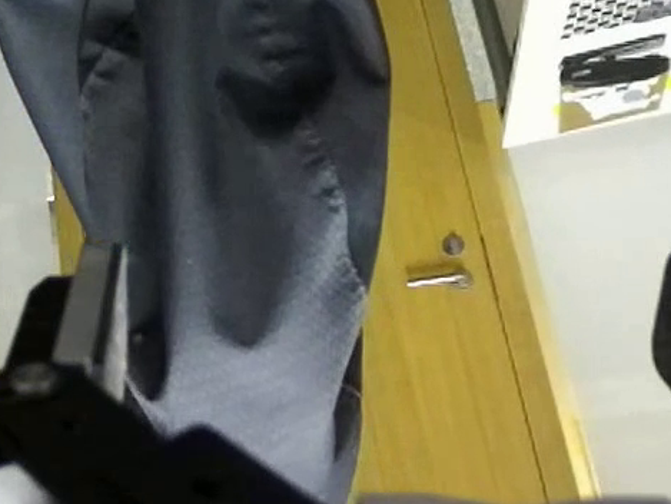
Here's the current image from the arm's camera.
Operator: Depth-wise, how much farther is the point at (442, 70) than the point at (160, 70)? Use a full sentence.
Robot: Taking the point at (160, 70) as the reference, the point at (442, 70) is farther away by 2.148 meters.
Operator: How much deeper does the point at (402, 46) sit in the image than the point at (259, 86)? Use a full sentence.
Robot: The camera's distance to the point at (402, 46) is greater than its distance to the point at (259, 86) by 2.166 meters.
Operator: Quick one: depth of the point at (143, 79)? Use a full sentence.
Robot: From where the picture was taken, the point at (143, 79) is about 0.213 meters away.
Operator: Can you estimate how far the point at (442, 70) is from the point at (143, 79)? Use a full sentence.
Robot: The point at (143, 79) and the point at (442, 70) sit about 2.198 meters from each other.
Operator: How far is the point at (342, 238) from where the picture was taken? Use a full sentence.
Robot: The point at (342, 238) is at a depth of 0.211 meters.
